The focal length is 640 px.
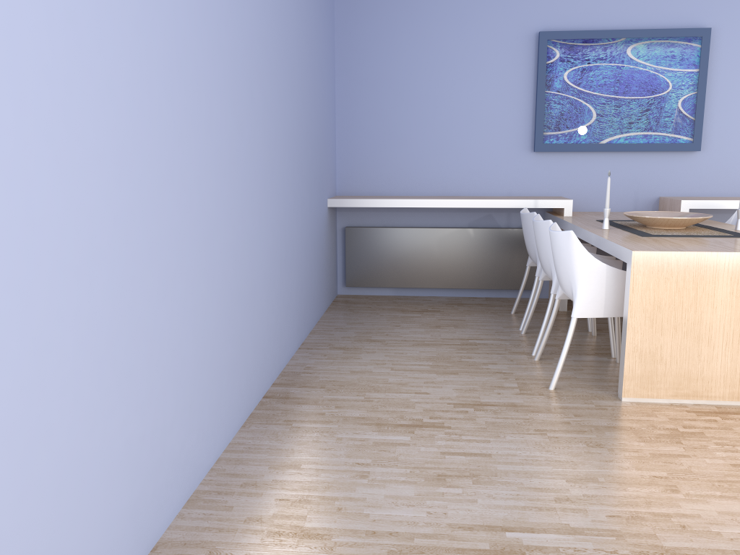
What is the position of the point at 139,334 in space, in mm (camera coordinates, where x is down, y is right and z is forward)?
(157, -640, 1778)

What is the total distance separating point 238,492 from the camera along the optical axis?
7.23ft

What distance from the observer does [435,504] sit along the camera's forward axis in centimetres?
212

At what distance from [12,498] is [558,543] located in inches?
57.6

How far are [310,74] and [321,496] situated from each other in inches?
112

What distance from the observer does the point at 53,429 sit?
1.38m

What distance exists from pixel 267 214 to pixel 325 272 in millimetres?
1742

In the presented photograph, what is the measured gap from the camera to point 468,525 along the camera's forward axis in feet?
6.57

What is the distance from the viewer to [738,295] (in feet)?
9.48

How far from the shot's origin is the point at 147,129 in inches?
71.3

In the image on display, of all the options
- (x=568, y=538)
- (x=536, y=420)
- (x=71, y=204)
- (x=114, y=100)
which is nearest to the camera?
(x=71, y=204)

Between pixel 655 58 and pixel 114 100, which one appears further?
pixel 655 58

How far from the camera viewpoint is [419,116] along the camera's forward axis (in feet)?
16.9

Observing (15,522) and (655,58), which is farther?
(655,58)

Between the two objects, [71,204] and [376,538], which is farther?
[376,538]

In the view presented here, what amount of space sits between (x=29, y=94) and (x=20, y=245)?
1.00 feet

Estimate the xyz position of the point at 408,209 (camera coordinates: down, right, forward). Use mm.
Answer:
(-565, 320, 5300)

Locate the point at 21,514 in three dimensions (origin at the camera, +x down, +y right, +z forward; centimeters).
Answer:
(47, -69, 128)

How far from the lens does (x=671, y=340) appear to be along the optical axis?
116 inches

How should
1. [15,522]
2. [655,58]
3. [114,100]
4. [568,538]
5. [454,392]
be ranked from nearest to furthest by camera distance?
[15,522] < [114,100] < [568,538] < [454,392] < [655,58]

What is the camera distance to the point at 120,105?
1651 mm

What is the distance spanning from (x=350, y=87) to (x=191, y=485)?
12.3 feet

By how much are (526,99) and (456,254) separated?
134 cm
